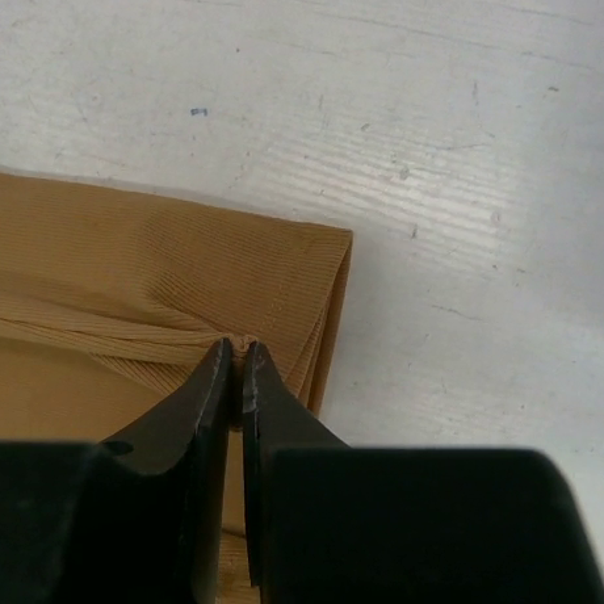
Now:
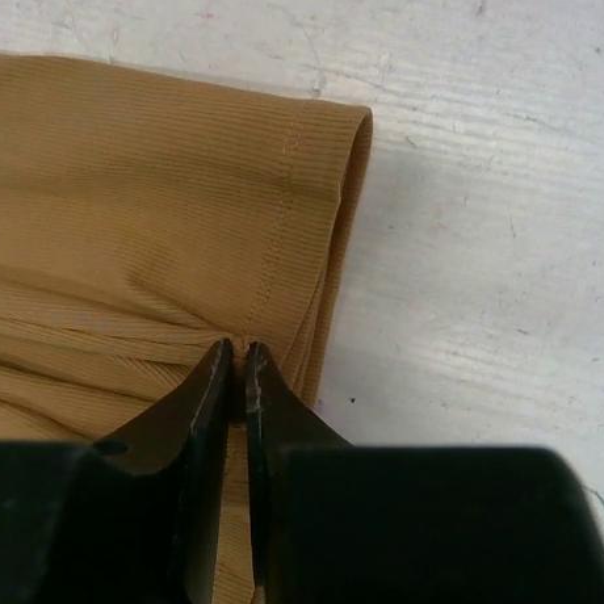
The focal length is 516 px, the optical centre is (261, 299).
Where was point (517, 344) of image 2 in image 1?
hidden
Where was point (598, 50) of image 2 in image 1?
[495, 267]
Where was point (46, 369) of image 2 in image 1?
hidden
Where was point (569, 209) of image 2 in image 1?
[483, 374]
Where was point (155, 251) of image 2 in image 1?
hidden
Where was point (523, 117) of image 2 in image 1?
[447, 309]
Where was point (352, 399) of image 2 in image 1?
hidden
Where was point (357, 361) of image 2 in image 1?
hidden
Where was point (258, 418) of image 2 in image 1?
on the gripper
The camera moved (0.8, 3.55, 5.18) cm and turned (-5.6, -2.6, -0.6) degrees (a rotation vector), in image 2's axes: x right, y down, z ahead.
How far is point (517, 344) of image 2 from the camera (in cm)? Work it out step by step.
Same point in image 1: hidden, so can't triangulate
Estimated depth ≈ 15.2 cm
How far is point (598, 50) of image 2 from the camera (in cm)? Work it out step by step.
Same point in image 1: (495, 267)
Lens distortion: small
Without the rotation = (495, 267) rotated by (5.6, 2.6, 0.6) degrees = (527, 217)
Parallax in y = 217 − 50 = 167 px
Pixels from centre = 217 − 299 = -82 px
Depth = (focal length × move down − pixels from centre × move ahead) / parallax = (516 × 3.55 − (-82) × 5.18) / 167 = (1831.8 − (-424.76)) / 167 = 2256.56 / 167 = 13.5 cm
